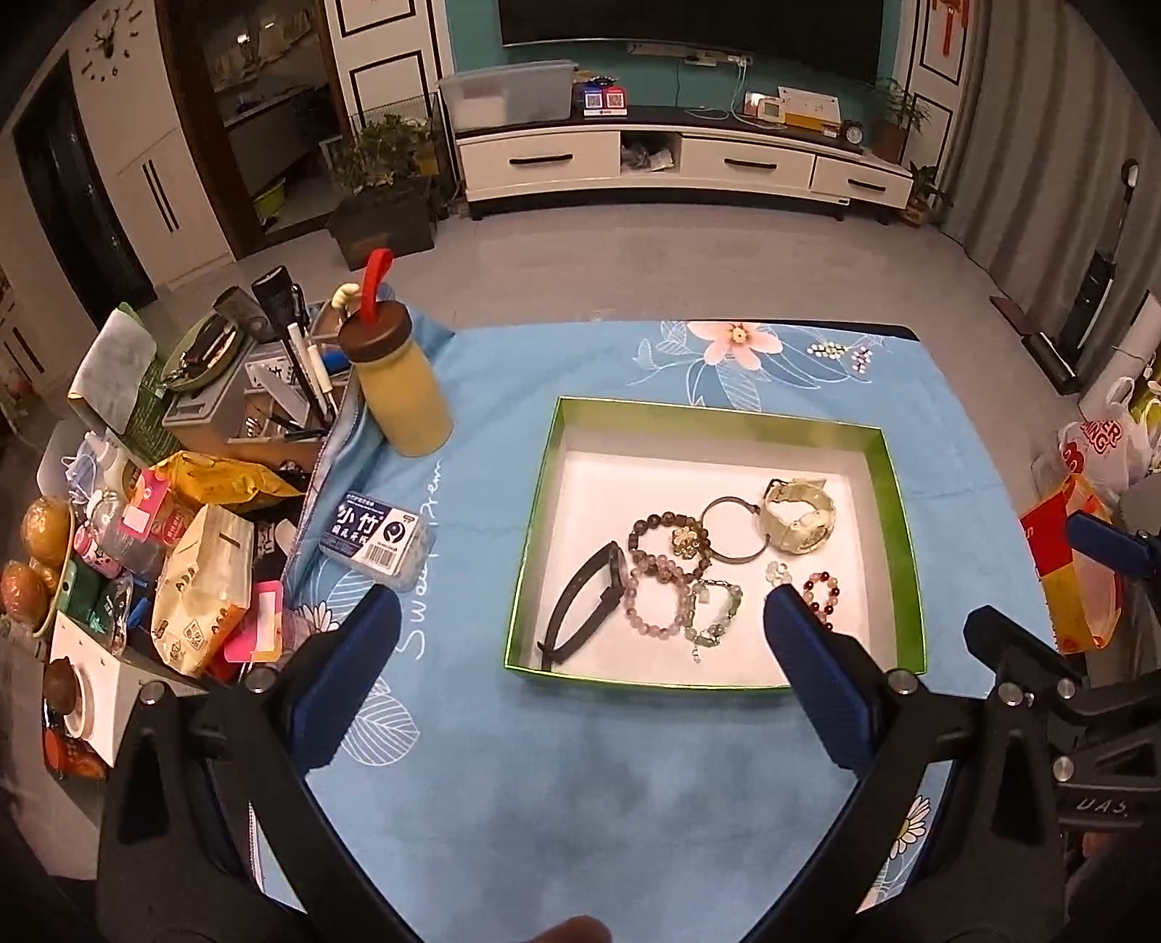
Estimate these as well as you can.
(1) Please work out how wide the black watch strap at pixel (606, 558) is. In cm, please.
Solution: 3.6
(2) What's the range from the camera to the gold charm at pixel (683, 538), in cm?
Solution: 33.4
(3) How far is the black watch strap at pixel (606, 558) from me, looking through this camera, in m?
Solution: 0.329
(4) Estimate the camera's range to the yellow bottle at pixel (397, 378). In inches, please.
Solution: 13.3
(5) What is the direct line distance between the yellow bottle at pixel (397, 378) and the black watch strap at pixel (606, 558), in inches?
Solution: 8.6
